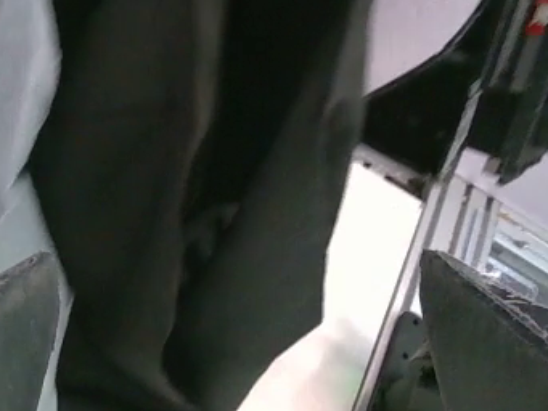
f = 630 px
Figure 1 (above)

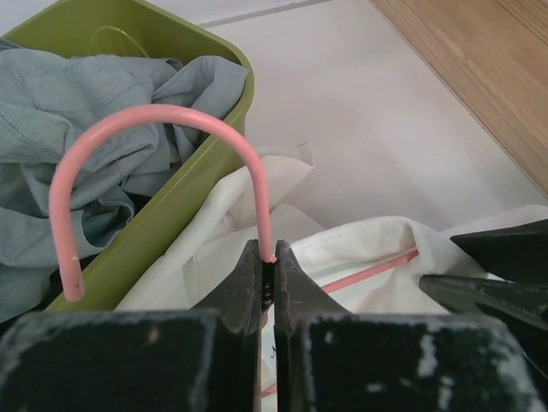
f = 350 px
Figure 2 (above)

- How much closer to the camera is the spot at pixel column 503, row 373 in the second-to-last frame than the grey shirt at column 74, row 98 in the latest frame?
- 18.4cm
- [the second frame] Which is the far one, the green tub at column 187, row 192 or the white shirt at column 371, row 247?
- the green tub
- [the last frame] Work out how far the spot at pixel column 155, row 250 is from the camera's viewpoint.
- around 34.4cm
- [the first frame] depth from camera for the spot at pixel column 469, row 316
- around 11.7cm
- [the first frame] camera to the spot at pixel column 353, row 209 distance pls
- around 69.2cm
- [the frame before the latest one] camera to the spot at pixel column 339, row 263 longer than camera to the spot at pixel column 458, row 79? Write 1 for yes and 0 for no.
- 1
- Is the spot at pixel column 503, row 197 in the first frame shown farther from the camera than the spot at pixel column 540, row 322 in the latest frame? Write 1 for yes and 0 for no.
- 1
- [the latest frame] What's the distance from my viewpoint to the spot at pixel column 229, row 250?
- around 43.6cm
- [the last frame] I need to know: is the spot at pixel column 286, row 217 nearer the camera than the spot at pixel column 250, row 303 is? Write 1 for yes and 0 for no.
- 0
